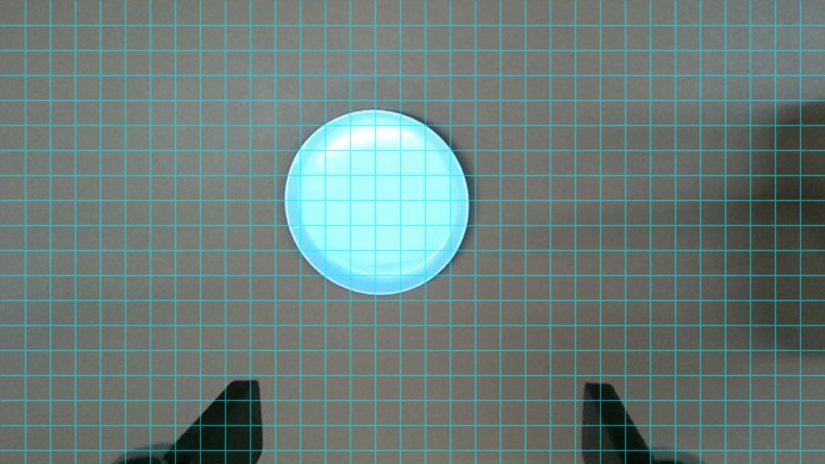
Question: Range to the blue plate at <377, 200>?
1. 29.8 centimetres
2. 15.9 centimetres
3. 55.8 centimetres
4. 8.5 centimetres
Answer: 3. 55.8 centimetres

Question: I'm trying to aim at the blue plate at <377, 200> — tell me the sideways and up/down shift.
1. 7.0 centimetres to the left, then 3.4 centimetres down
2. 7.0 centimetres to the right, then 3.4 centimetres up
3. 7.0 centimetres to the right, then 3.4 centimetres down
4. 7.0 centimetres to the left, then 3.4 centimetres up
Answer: 4. 7.0 centimetres to the left, then 3.4 centimetres up

